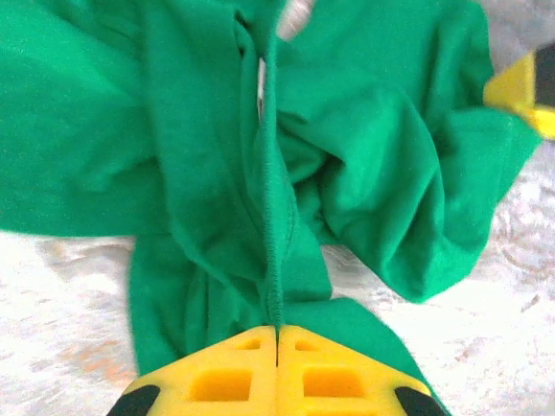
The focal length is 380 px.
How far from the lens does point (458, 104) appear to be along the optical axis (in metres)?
0.289

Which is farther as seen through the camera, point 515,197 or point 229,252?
point 515,197

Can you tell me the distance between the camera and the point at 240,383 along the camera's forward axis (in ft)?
0.235

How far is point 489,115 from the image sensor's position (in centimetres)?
25.0

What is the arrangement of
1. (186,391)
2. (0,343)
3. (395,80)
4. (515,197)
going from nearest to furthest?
(186,391) → (0,343) → (395,80) → (515,197)

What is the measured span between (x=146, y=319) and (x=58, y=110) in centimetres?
12.1

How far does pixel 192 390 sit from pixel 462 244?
223 millimetres

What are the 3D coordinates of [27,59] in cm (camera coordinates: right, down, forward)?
(-13.0, -7.7, 19.1)

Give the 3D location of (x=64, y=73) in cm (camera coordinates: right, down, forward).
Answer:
(-11.3, -7.2, 19.6)

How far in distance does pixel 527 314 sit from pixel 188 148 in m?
0.289

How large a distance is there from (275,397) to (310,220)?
17.3cm

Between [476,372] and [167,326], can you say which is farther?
[476,372]

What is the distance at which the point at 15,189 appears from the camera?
0.182 m

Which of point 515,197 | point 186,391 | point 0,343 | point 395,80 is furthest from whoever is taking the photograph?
point 515,197

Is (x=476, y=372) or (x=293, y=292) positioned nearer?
(x=293, y=292)

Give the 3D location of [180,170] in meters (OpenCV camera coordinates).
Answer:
(-0.053, -0.021, 0.207)

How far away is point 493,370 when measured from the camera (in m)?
0.281

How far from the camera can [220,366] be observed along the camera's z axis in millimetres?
71

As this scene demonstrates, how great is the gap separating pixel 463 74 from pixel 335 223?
0.563 ft

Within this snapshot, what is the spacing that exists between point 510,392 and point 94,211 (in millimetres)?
318

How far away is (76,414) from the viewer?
0.614 feet

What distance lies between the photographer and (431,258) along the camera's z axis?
8.64 inches

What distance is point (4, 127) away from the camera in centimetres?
18.7
